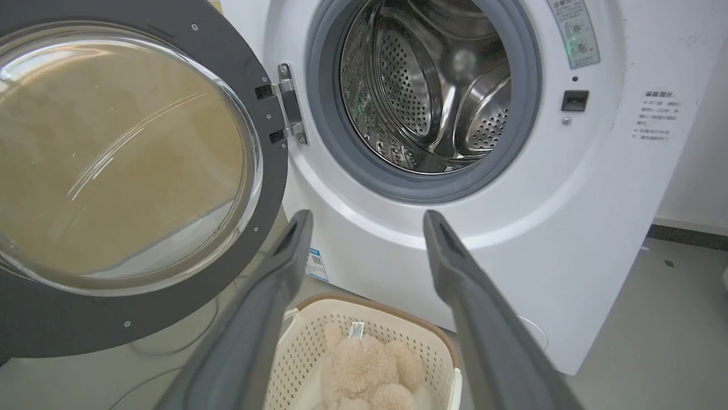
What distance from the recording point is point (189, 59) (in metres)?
0.363

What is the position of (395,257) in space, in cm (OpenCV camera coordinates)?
(6.1, 10.4, 52.8)

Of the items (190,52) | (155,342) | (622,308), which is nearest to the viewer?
(190,52)

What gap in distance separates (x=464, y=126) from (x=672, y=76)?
0.497 m

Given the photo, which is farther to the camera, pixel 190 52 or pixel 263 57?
pixel 263 57

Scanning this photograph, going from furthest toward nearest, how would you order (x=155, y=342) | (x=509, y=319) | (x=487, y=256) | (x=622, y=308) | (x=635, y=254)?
(x=155, y=342), (x=622, y=308), (x=487, y=256), (x=635, y=254), (x=509, y=319)

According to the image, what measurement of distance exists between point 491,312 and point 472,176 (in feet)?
1.158

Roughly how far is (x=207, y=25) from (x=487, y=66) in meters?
0.555

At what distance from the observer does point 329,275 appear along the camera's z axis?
0.687 meters

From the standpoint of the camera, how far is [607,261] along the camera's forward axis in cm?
33.6

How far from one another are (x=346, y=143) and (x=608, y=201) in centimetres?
38.4

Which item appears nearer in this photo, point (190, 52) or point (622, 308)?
point (190, 52)

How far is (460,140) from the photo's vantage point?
74.4 cm

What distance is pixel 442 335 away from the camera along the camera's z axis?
1.383 feet

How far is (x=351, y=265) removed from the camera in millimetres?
616

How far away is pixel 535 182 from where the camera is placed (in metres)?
0.352

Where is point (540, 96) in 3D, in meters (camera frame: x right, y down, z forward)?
(0.198, -0.118, 0.309)

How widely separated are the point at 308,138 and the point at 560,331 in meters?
0.523

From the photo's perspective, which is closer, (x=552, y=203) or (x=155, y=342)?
(x=552, y=203)

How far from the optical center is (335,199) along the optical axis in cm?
55.3

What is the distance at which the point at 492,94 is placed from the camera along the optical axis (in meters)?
0.639

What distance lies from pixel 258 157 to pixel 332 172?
134mm

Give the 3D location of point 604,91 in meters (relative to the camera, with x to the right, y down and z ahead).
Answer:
(0.240, -0.110, 0.270)
